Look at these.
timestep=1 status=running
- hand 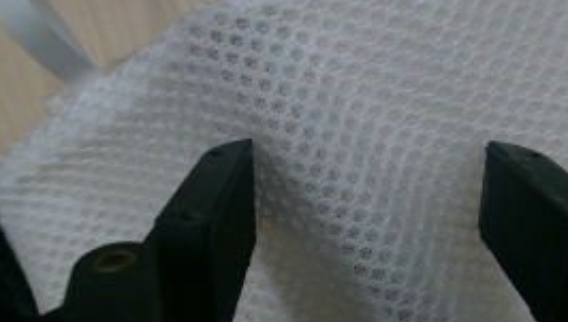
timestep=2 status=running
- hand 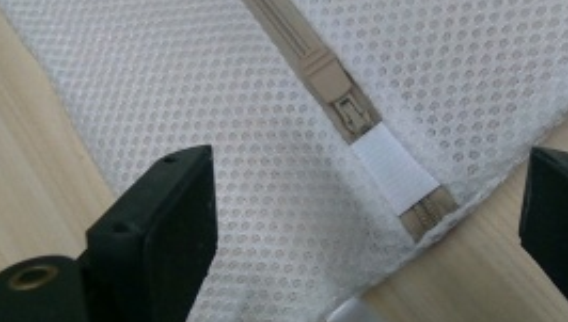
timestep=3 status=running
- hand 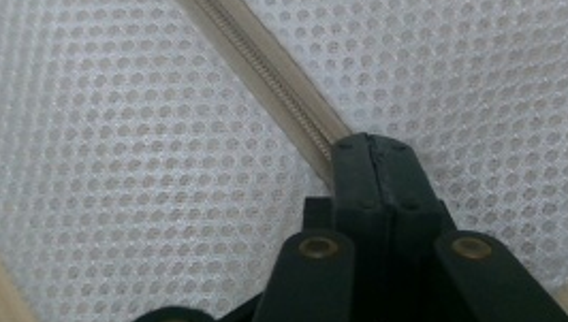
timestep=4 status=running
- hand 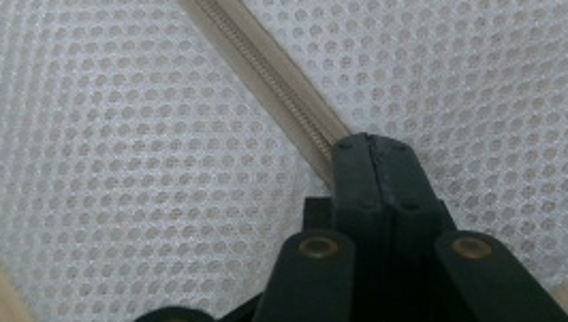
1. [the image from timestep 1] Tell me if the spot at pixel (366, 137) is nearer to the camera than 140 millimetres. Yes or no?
yes
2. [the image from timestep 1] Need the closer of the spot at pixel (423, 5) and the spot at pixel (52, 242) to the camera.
the spot at pixel (423, 5)
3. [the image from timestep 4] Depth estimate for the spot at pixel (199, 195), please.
117 millimetres
